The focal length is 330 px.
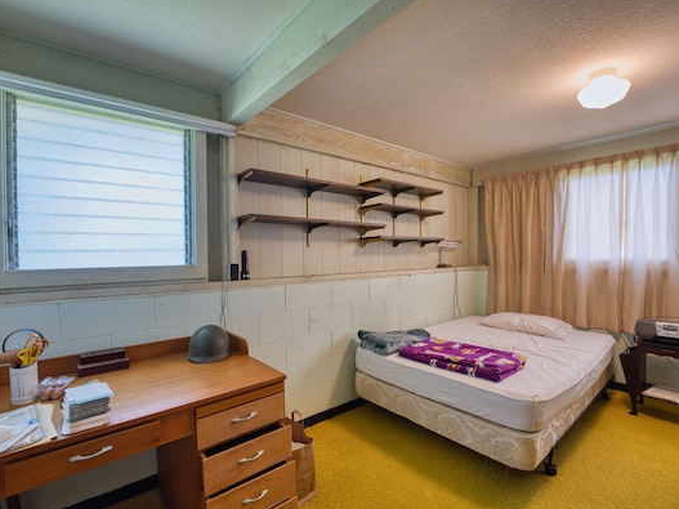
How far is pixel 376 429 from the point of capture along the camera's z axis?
250 centimetres

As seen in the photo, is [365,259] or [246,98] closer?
[246,98]

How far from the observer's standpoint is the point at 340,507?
5.71ft

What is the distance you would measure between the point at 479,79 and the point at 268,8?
1.34 metres

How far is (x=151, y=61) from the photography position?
1873mm

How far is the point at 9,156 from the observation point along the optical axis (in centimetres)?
165

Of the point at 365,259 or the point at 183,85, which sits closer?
the point at 183,85

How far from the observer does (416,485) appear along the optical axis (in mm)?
1894

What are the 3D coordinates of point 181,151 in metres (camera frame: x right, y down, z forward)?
(-1.01, -0.66, 2.15)

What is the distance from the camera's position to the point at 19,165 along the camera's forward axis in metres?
1.68

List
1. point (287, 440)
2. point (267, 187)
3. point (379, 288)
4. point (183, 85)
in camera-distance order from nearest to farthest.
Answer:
point (287, 440) → point (183, 85) → point (267, 187) → point (379, 288)

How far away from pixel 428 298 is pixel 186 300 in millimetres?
2456

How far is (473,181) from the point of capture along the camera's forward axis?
14.1ft

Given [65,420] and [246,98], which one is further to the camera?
[246,98]

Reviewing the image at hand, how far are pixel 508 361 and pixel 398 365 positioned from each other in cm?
75

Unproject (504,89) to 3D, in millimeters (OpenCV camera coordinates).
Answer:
(1111, -1105, 2216)

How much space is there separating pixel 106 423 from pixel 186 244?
3.98 feet

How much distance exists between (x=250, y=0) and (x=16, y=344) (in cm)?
190

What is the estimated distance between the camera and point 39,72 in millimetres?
1689

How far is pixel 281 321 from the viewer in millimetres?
2395

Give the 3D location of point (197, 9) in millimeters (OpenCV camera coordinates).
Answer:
(-624, -1078, 1489)

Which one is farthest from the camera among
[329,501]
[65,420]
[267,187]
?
[267,187]

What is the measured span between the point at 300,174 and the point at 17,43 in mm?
1672
